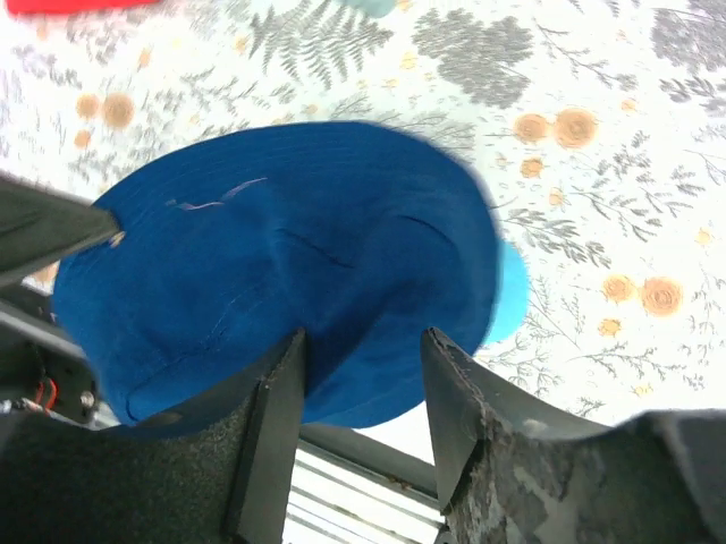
Filling the blank in 'the dark blue hat is to the ___ of the teal brim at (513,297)', which word makes it true, left or right?
Answer:
left
Sliding the dark blue hat away from the teal brim? Push it left or right, as the camera sees it?
Answer:
left
